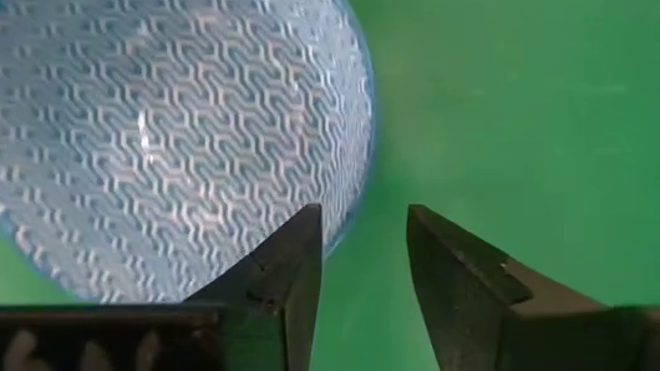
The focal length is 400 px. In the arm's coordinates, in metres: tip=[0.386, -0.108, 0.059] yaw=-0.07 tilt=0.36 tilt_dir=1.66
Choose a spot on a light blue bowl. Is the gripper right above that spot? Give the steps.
Light blue bowl: at (168, 115)
Going straight down, the gripper lands at: (361, 196)
Error right in the picture ≈ -0.079 m
Error up in the picture ≈ 0.035 m
Picture right, in the arm's axes = (cos(yaw), sin(yaw)) = (cos(-0.07), sin(-0.07)) = (0.998, -0.070)
Picture up, in the arm's axes = (-sin(yaw), cos(yaw)) = (0.070, 0.998)
Move = error right · picture right + error up · picture up = -0.079 · (0.998, -0.070) + 0.035 · (0.070, 0.998) = (-0.076, 0.040) m
Goal = tip + move = (0.386, -0.108) + (-0.076, 0.040) = (0.310, -0.068) m
Length of the move = √((-0.076)² + 0.040²) = 0.086 m
Lined up (within 0.02 m)? 0.086 ≥ 0.02, so no
